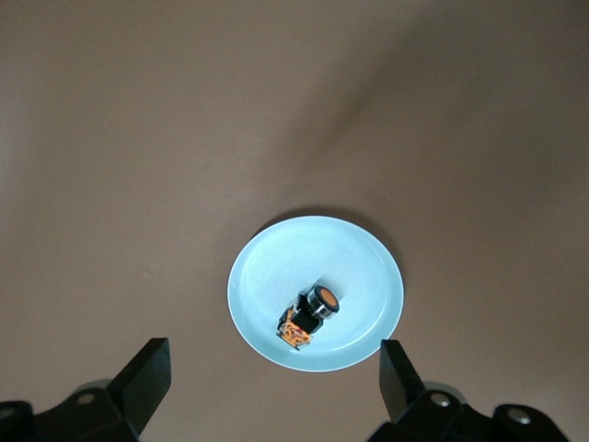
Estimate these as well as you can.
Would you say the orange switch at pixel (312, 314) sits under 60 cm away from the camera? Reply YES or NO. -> YES
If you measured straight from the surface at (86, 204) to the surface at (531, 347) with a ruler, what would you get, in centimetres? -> 51.5 cm
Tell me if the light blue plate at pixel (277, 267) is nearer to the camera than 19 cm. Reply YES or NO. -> NO
